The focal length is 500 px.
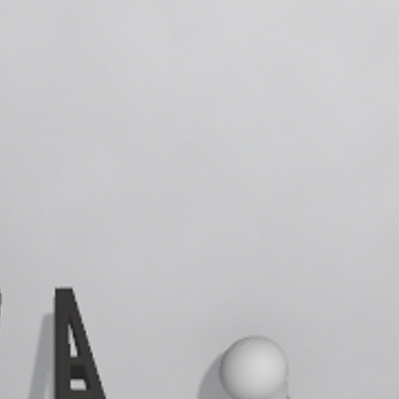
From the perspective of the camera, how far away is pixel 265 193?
0.138m

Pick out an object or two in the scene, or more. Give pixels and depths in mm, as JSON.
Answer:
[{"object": "bulb", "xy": [261, 384], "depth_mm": 127}]

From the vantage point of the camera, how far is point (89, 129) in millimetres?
131

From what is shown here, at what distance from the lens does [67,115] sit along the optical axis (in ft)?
0.425

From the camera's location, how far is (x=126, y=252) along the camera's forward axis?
0.138 m

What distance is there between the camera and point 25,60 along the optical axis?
0.126m
